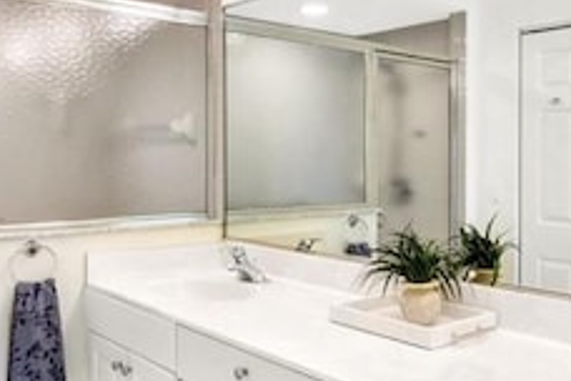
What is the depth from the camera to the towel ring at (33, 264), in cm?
215.2
